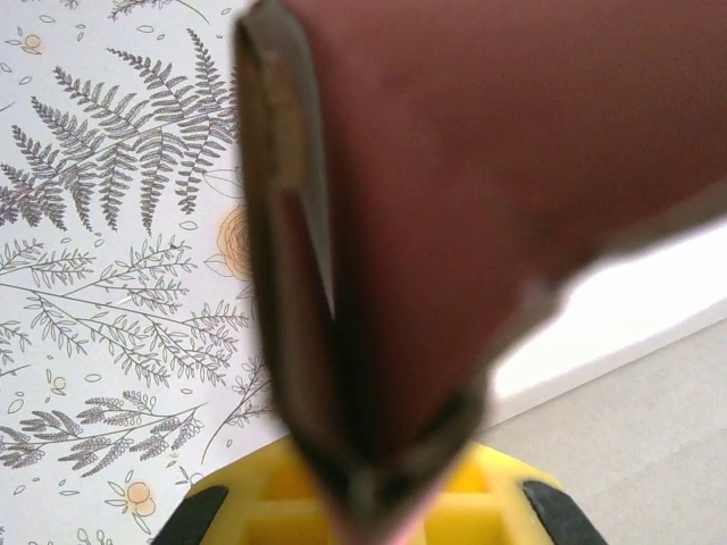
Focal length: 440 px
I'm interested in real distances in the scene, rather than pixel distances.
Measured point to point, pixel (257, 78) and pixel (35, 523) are 25 cm apart.
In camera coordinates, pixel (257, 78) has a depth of 23 cm.
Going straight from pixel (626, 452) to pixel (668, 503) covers 3 cm.
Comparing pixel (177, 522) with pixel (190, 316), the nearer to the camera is pixel (177, 522).
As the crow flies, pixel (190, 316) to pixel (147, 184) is 7 cm.
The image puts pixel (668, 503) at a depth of 22 cm.
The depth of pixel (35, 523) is 22 cm.
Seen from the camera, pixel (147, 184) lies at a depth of 23 cm.
